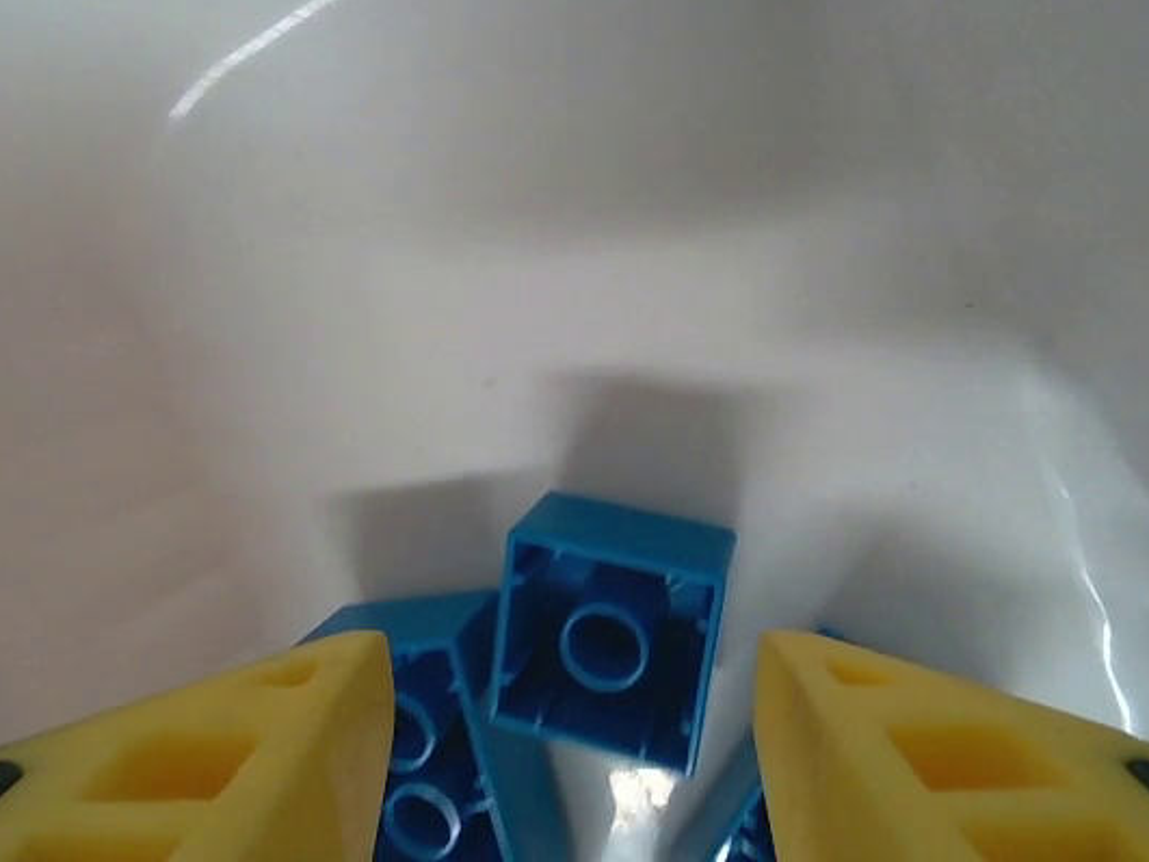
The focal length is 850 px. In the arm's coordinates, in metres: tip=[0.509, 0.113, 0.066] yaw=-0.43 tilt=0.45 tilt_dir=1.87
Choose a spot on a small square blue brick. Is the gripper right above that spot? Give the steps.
Small square blue brick: pixel (613, 635)
Spot straight below the gripper: (635, 573)
Error right in the picture ≈ -0.005 m
Error up in the picture ≈ -0.011 m
Picture right, in the arm's axes = (cos(yaw), sin(yaw)) = (cos(-0.43), sin(-0.43)) = (0.909, -0.417)
Picture up, in the arm's axes = (-sin(yaw), cos(yaw)) = (0.417, 0.909)
Move = error right × picture right + error up × picture up = -0.005 × (0.909, -0.417) + (-0.011) × (0.417, 0.909) = (-0.009, -0.008) m
Goal = tip + move = (0.509, 0.113) + (-0.009, -0.008) = (0.500, 0.105) m
Distance to move = √((-0.009)² + (-0.008)²) = 0.012 m
Lined up (within 0.02 m)? 0.012 < 0.02, so yes
